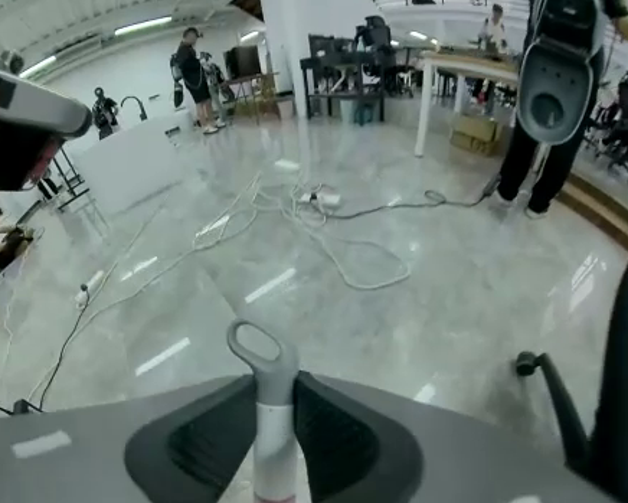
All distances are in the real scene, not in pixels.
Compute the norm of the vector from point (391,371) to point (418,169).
1415 millimeters
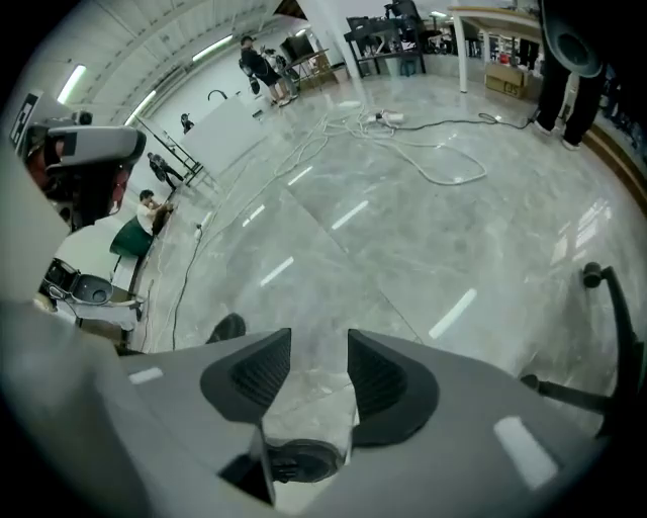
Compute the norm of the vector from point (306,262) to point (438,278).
338 millimeters
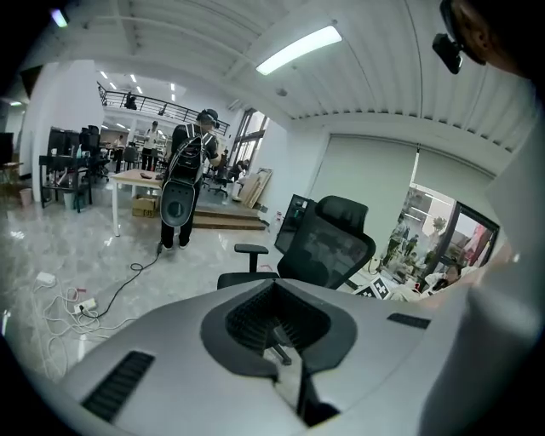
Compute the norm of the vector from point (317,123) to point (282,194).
1874 millimeters
